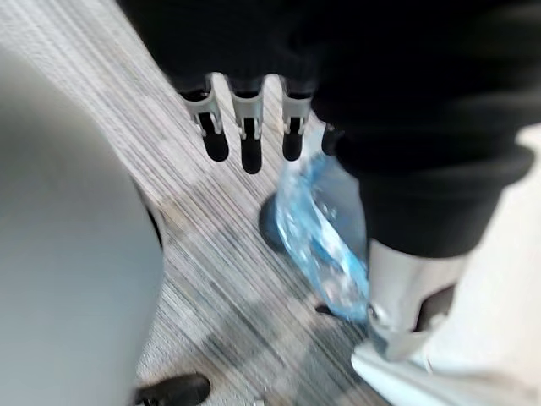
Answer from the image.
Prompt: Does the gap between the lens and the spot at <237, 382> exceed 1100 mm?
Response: No

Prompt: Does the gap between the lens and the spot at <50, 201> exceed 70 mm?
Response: Yes

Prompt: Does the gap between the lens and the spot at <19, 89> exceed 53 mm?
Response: Yes

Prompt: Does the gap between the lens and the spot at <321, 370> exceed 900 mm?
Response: No

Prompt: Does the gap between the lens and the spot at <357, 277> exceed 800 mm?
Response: No

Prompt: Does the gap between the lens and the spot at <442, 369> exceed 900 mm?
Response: No

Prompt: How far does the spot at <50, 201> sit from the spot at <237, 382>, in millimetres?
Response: 577 mm

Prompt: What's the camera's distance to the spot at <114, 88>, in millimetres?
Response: 530 mm

